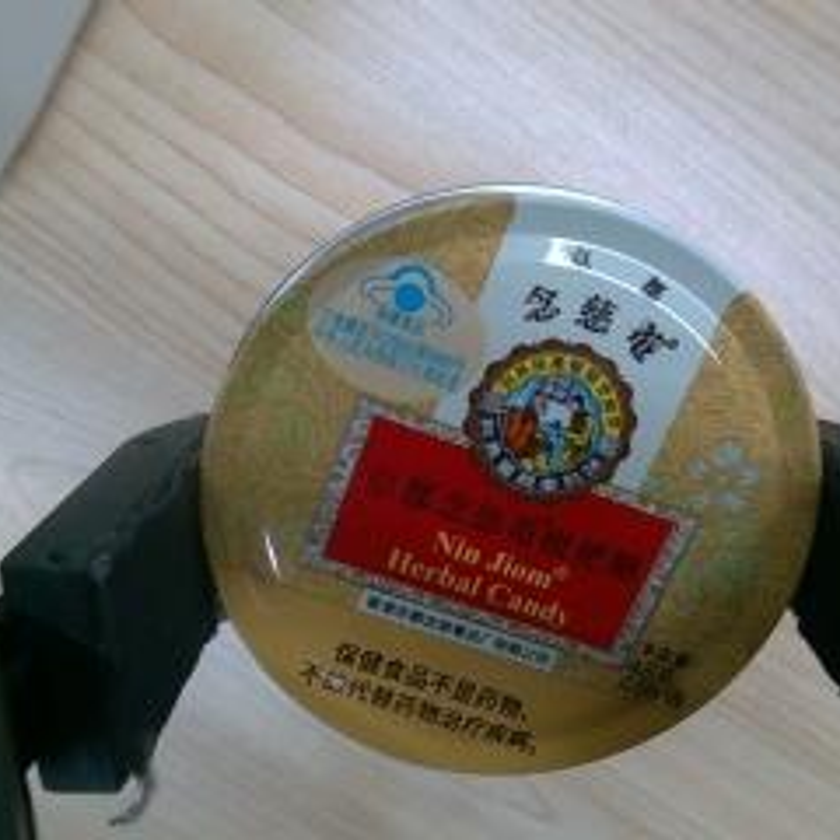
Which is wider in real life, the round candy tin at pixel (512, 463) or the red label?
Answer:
round candy tin
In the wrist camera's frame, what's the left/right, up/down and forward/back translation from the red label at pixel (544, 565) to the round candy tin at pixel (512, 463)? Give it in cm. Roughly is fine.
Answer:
left: 0; up: 1; back: 0
